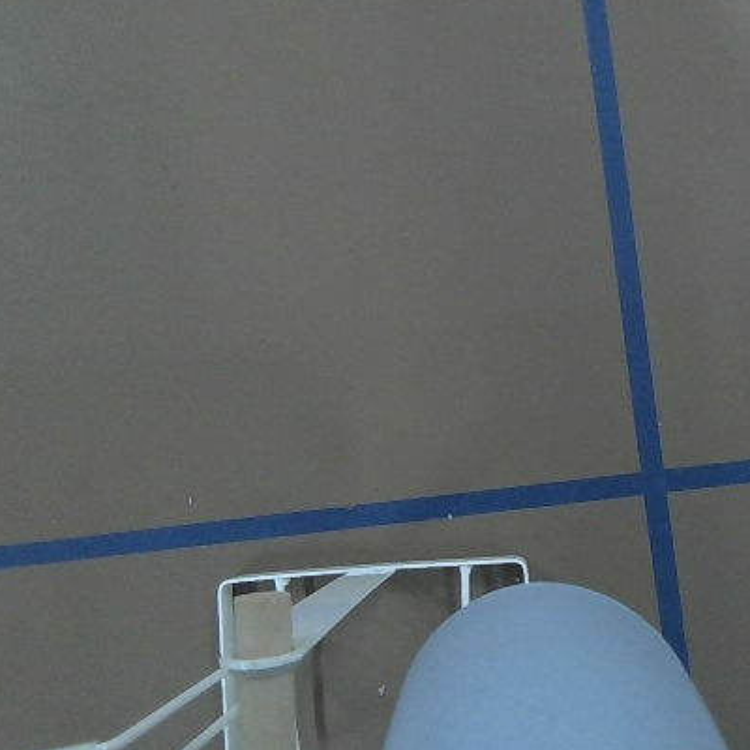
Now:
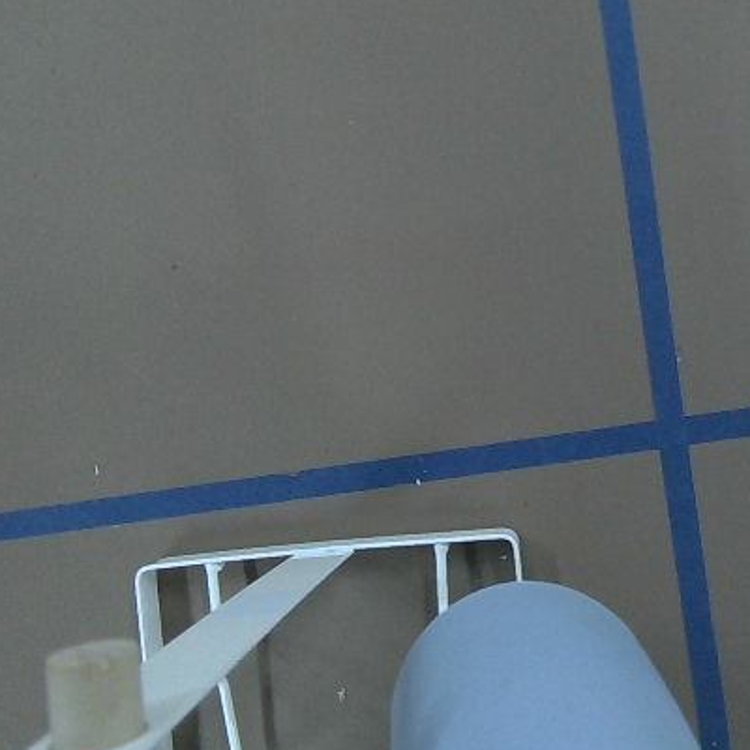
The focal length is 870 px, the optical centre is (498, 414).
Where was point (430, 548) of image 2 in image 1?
[456, 569]
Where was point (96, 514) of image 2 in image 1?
[186, 537]
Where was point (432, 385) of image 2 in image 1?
[462, 439]
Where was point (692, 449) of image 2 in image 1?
[670, 495]
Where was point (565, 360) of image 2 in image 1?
[569, 423]
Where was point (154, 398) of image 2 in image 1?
[239, 444]
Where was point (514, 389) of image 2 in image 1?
[528, 444]
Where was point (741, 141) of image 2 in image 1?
[710, 256]
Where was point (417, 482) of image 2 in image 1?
[446, 517]
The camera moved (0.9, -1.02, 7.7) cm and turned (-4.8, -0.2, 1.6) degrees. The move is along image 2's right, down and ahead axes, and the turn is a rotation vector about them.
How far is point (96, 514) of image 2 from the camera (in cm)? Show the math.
Match in image 1: (186, 537)
Lens distortion: small
Corrected for the turn = (186, 537) rotated by (4.8, 0.2, -1.6) degrees = (195, 472)
Parallax in x = 195 - 96 = 99 px
Pixels from centre = 195 - 498 = -303 px
Depth = (focal length * move right - pixels from centre * move ahead) / parallax = (870 * 0.9 - (-303) * 7.7) / 99 = (783 - (-2333.1)) / 99 = 3116.1 / 99 = 31.5 cm
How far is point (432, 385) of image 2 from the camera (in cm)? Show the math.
Match in image 1: (462, 439)
Lens distortion: small
Corrected for the turn = (462, 439) rotated by (4.8, 0.2, -1.6) degrees = (465, 367)
Parallax in x = 465 - 432 = 33 px
Pixels from centre = 465 - 498 = -33 px
Depth = (focal length * move right - pixels from centre * move ahead) / parallax = (870 * 0.9 - (-33) * 7.7) / 33 = (783 - (-254.1)) / 33 = 1037.1 / 33 = 31.4 cm
